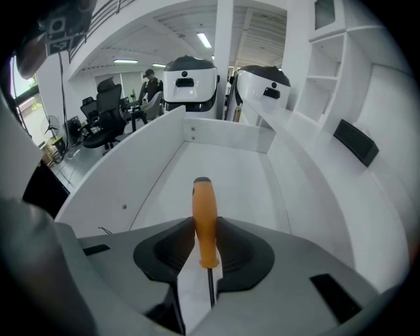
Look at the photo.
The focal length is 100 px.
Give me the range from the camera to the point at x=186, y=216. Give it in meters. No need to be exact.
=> It's roughly 0.16m from the lens.
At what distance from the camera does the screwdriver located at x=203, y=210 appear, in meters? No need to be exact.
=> The depth is 0.10m.
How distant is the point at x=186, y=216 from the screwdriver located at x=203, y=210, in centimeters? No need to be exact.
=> Around 7cm.
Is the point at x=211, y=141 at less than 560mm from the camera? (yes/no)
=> yes
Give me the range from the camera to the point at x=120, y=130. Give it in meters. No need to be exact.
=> It's 1.03m away.
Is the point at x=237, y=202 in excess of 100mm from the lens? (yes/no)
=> yes
